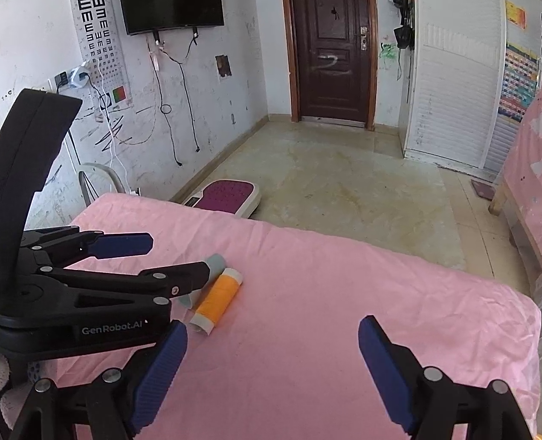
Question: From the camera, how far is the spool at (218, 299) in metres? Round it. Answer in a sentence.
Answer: The camera is 0.2m from the spool at (218, 299).

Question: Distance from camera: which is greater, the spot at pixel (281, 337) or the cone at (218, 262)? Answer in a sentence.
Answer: I'd go with the cone at (218, 262).

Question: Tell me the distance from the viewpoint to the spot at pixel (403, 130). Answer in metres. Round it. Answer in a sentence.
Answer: It's about 2.1m away.

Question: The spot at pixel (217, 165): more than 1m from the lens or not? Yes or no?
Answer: yes

